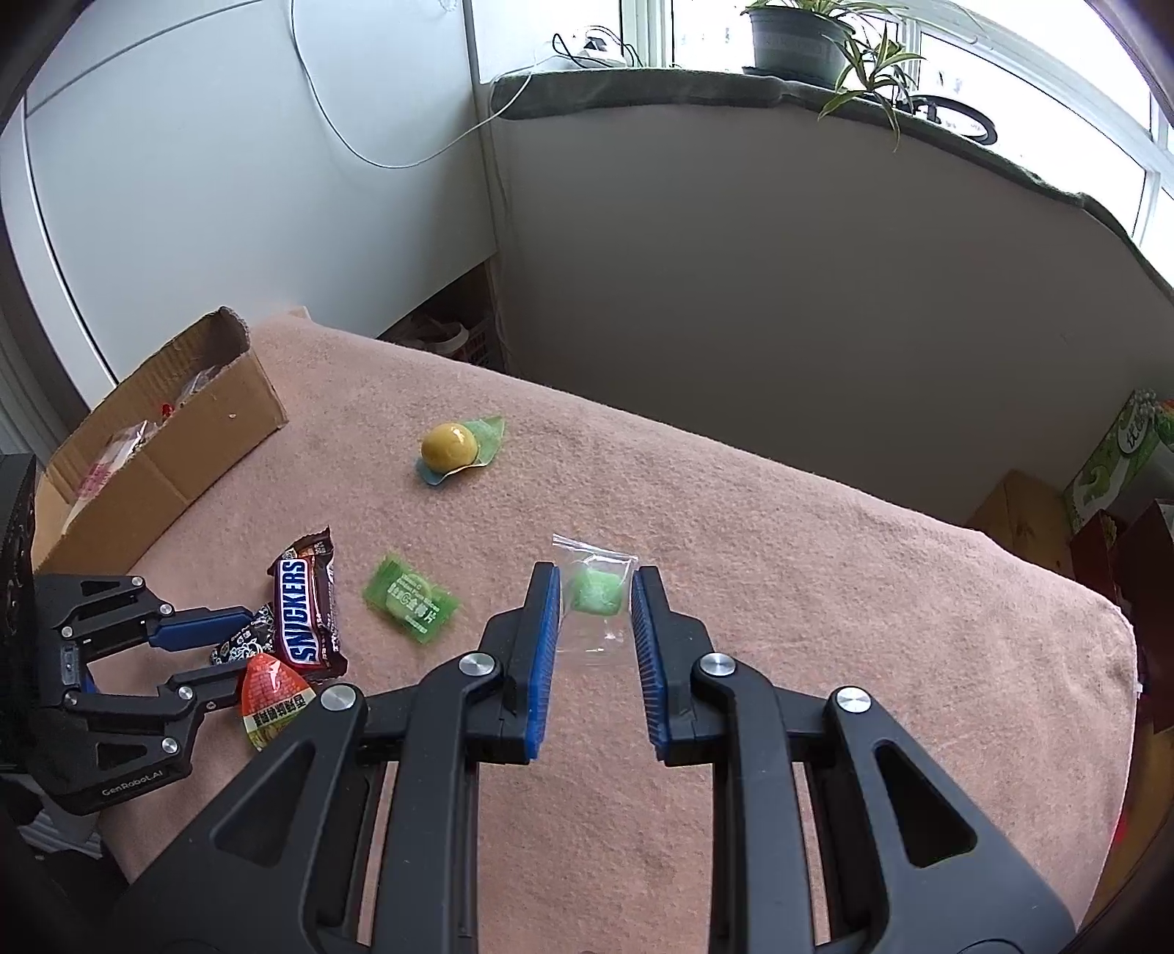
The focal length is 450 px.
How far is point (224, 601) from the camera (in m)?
0.176
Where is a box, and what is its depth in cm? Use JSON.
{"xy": [238, 409], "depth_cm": 22.9}
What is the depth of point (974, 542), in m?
0.174
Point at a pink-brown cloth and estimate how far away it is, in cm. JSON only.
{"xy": [870, 607], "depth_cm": 16.4}
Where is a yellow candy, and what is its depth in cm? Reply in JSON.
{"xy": [450, 445], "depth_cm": 21.9}
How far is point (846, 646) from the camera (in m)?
0.154
